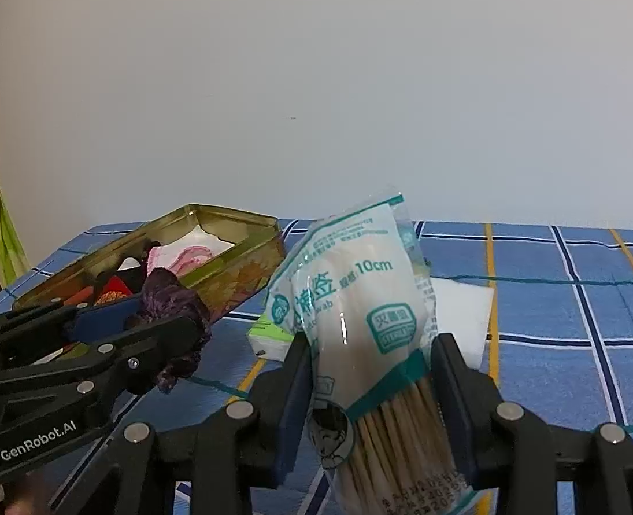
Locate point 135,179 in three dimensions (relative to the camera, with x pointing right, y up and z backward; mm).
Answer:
(-349, 142, -601)

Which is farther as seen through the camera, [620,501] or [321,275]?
[321,275]

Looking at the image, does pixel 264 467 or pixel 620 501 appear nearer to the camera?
pixel 620 501

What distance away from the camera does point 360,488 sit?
0.304ft

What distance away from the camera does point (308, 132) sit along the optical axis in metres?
0.427

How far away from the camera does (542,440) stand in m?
0.059

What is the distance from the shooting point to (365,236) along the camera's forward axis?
4.69 inches

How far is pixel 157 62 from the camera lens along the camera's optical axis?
0.461 metres

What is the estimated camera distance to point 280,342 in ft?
0.436

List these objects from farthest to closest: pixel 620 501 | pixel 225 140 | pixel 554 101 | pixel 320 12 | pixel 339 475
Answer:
1. pixel 225 140
2. pixel 320 12
3. pixel 554 101
4. pixel 339 475
5. pixel 620 501

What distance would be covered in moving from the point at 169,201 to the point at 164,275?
0.429 metres

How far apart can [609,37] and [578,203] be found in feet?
0.668

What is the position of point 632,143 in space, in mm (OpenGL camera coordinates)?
(349, 129, -263)

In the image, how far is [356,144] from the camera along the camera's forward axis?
40.9 cm

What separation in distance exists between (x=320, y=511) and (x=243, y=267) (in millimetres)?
238

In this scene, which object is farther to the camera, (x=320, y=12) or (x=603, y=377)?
(x=320, y=12)

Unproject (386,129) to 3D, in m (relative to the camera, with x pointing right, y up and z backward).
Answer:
(0.078, 0.148, -0.385)

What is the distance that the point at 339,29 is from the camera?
13.62 inches

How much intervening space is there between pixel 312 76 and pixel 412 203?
19.8 cm

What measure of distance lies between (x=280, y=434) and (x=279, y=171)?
0.426 meters

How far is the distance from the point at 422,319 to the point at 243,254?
0.255 m

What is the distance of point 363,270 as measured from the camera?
0.367 ft

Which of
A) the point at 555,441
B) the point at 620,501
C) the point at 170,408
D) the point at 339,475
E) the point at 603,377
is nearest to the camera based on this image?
the point at 620,501
